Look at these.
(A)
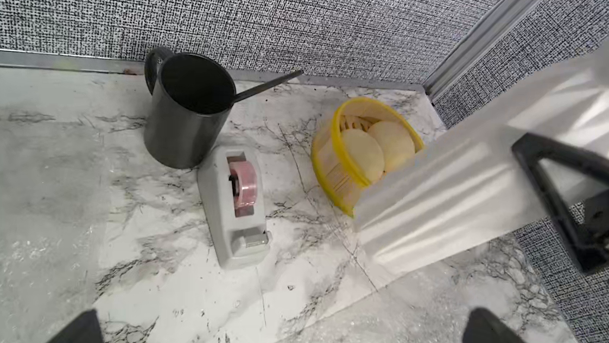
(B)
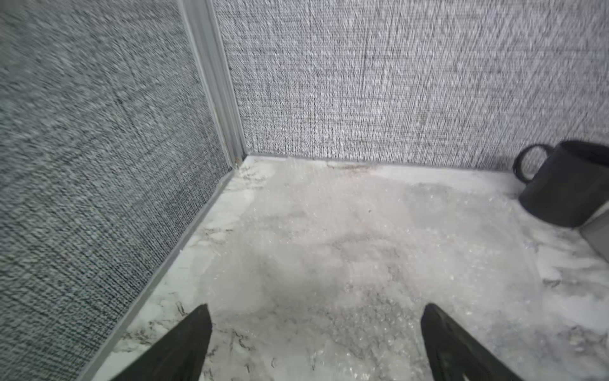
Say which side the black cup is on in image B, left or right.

right

